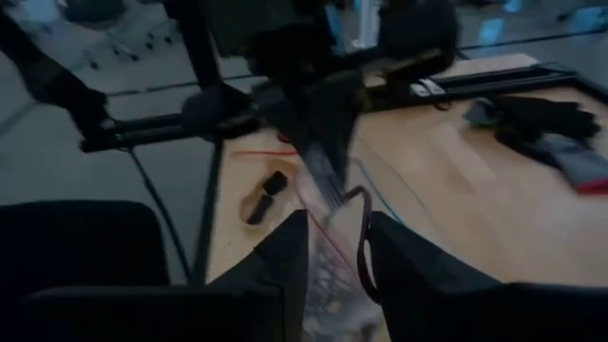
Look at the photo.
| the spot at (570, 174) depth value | 17.1 inches |
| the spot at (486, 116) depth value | 21.2 inches |
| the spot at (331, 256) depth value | 14.6 inches |
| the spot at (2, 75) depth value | 121.4 inches |
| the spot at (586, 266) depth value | 13.4 inches |
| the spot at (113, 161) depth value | 73.7 inches |
